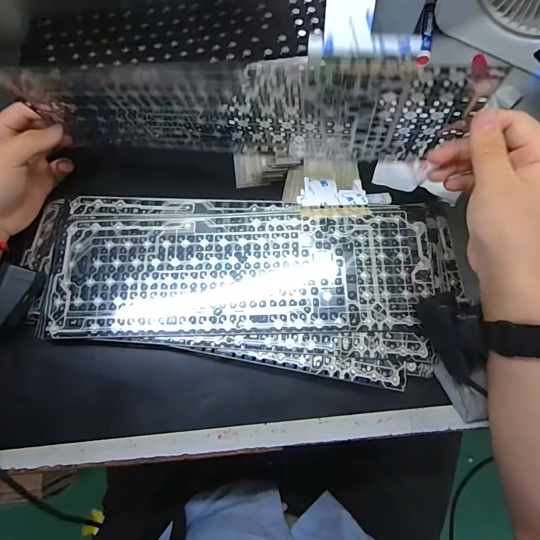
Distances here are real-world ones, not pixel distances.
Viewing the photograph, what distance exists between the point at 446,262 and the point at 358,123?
17.5 cm

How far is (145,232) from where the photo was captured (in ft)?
1.172

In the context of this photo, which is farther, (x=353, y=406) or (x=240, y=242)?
(x=240, y=242)

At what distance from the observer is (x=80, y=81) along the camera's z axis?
10.71 inches

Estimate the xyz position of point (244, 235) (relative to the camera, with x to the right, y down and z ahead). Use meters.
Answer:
(-0.025, -0.034, 0.353)

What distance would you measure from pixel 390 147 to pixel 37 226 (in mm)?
360

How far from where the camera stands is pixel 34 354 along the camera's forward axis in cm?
32.8

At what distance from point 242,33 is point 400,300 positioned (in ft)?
1.148

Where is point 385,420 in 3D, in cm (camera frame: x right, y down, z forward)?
(10.6, 13.8, 32.3)

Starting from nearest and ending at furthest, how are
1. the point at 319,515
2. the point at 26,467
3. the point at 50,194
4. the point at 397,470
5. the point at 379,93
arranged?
1. the point at 379,93
2. the point at 26,467
3. the point at 50,194
4. the point at 319,515
5. the point at 397,470

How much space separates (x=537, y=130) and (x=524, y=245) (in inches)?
3.23

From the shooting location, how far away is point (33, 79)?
0.276 meters

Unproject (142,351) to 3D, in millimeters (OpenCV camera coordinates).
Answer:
(-125, 81, 344)

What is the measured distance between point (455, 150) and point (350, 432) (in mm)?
256

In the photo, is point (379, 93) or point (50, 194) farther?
point (50, 194)

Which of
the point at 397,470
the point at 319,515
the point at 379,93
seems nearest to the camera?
the point at 379,93

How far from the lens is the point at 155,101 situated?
0.288 m

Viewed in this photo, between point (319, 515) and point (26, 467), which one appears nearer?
point (26, 467)

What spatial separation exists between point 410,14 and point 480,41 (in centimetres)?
10.3

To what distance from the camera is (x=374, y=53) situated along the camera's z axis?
216 millimetres

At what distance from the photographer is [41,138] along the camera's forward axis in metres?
0.331

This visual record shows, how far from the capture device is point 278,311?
0.332 m

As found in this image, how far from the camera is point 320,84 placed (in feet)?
0.809
